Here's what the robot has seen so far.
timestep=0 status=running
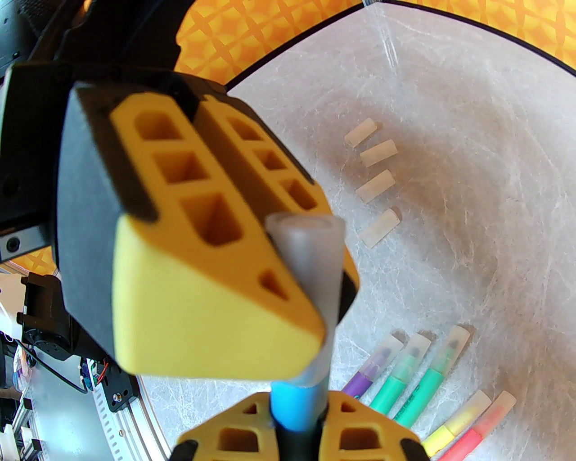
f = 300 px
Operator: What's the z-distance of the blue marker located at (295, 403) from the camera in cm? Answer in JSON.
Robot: {"estimate_cm": 6.6}
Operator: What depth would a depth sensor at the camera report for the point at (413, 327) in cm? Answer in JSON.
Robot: {"estimate_cm": 20.9}
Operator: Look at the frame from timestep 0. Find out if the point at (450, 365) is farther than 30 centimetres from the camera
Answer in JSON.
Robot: {"estimate": false}
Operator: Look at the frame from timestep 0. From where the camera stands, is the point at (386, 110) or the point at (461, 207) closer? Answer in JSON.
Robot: {"estimate": "point at (461, 207)"}
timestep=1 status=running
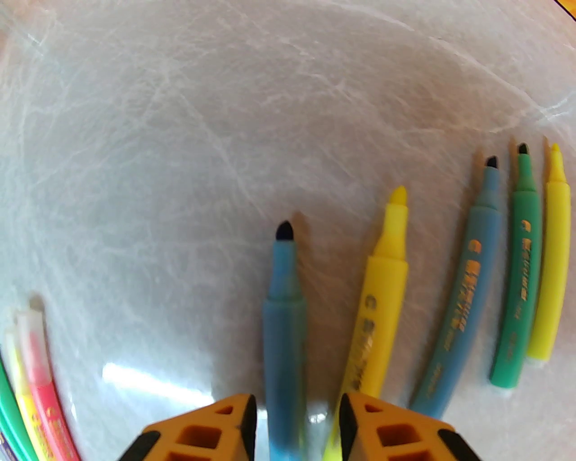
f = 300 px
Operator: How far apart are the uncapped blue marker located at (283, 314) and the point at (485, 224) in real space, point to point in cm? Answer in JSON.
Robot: {"estimate_cm": 8.5}
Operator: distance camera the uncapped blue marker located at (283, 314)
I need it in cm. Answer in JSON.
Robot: {"estimate_cm": 9.7}
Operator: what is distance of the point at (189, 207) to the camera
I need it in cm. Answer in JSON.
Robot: {"estimate_cm": 10.6}
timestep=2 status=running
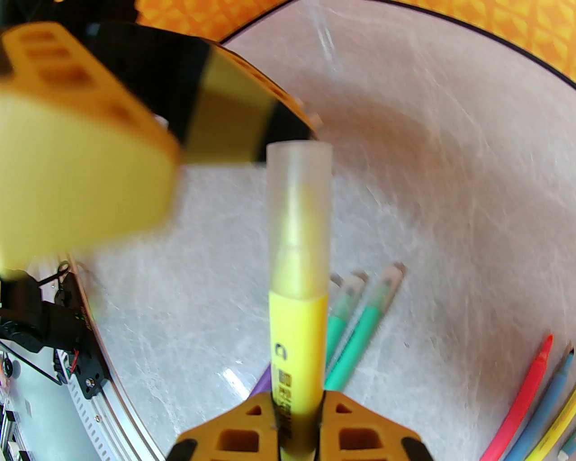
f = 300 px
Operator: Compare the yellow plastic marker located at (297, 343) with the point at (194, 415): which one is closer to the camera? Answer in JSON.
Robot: {"estimate": "yellow plastic marker located at (297, 343)"}
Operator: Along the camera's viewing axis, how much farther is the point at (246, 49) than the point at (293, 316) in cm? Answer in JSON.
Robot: {"estimate_cm": 37.6}
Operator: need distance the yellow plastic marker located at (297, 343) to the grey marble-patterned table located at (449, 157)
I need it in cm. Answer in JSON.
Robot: {"estimate_cm": 26.6}
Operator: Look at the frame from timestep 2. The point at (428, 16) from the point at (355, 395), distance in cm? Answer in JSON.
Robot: {"estimate_cm": 57.5}
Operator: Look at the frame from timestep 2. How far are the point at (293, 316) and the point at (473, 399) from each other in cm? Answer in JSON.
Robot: {"estimate_cm": 20.4}
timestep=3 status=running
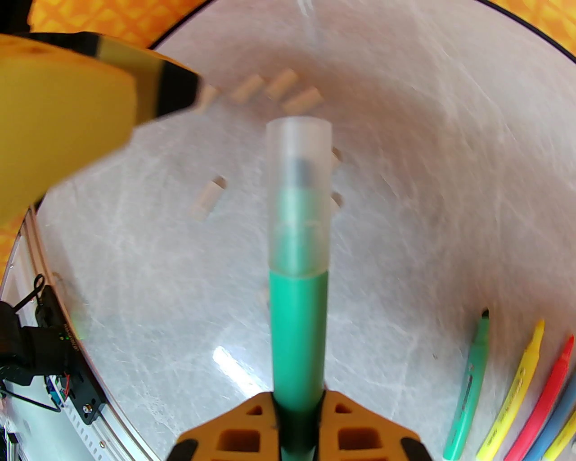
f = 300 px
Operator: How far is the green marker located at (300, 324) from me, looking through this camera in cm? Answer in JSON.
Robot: {"estimate_cm": 7.2}
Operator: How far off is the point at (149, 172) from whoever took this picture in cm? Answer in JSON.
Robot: {"estimate_cm": 30.2}
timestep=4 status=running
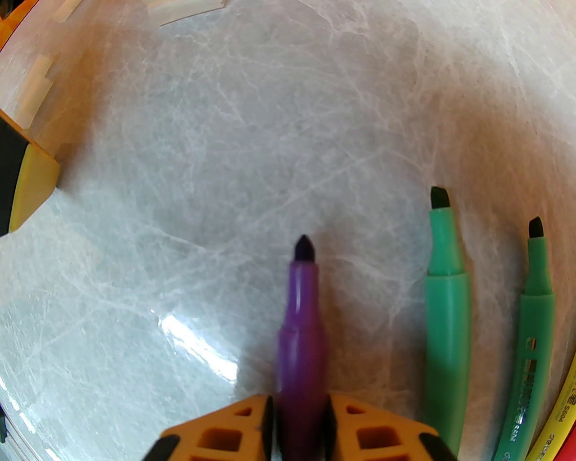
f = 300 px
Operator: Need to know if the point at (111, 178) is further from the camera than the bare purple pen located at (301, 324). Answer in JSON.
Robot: {"estimate": true}
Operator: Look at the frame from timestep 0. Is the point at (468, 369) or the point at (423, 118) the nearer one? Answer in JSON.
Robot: {"estimate": "point at (468, 369)"}
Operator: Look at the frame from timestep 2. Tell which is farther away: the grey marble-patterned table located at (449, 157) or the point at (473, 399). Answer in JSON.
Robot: {"estimate": "grey marble-patterned table located at (449, 157)"}
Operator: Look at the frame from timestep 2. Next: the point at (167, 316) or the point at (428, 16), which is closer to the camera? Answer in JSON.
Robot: {"estimate": "point at (167, 316)"}
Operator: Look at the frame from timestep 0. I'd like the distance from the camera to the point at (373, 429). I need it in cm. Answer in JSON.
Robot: {"estimate_cm": 6.6}
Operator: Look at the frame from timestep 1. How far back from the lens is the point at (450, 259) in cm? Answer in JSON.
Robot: {"estimate_cm": 11.3}
